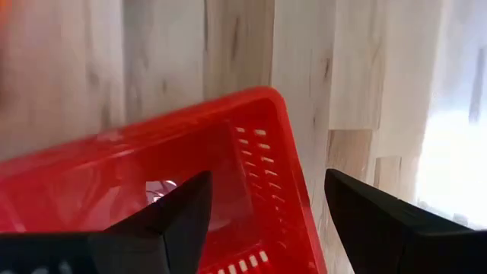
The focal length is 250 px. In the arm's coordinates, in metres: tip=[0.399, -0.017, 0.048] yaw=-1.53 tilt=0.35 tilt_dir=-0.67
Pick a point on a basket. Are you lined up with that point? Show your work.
Basket: pixel (74, 186)
Where the gripper would land: (249, 163)
Offset right in the image: about -0.100 m
Offset up in the image: about -0.013 m
Image right, in the arm's axes = (cos(yaw), sin(yaw)) = (cos(-1.53), sin(-1.53)) = (0.041, -0.999)
Image up, in the arm's axes = (-sin(yaw), cos(yaw)) = (0.999, 0.041)
Move = offset right * image right + offset up * image up = -0.100 * (0.041, -0.999) + (-0.013) * (0.999, 0.041) = (-0.017, 0.099) m
Goal = tip + move = (0.399, -0.017) + (-0.017, 0.099) = (0.382, 0.082) m
Length of the move = sqrt((-0.017)^2 + 0.099^2) = 0.100 m
Lined up (within 0.02 m)? 0.100 >= 0.02, so no
